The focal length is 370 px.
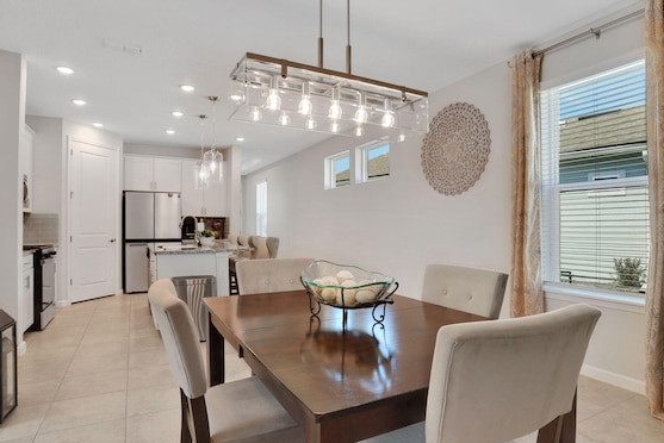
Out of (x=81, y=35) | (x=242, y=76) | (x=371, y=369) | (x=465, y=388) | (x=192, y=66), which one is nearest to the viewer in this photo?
(x=465, y=388)

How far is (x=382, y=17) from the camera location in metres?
2.63

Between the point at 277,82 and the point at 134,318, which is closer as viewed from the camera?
the point at 277,82

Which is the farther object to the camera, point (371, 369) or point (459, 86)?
point (459, 86)

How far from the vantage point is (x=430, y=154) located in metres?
4.00

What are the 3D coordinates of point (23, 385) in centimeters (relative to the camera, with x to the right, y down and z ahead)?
(-219, 116, 260)

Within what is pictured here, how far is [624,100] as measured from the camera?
8.63 ft

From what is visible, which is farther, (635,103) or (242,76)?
(635,103)

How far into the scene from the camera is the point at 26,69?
3.46 metres

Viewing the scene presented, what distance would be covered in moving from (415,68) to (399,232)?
190cm

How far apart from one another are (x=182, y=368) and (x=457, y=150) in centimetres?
332

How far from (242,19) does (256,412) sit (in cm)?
257

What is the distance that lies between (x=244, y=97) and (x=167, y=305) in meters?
1.14

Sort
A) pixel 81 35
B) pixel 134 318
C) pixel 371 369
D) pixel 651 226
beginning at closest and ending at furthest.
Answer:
pixel 371 369 → pixel 651 226 → pixel 81 35 → pixel 134 318

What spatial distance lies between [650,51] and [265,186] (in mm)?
7661

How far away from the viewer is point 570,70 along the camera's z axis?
9.35 ft

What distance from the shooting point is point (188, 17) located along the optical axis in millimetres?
2648

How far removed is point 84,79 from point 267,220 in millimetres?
5348

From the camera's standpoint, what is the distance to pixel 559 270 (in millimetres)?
3011

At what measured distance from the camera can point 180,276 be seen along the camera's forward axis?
3.87 metres

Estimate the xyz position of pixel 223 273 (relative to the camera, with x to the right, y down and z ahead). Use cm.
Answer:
(-122, 59, 415)

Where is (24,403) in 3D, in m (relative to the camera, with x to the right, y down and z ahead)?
(-1.97, 1.16, 2.34)

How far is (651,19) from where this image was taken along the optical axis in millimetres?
2310
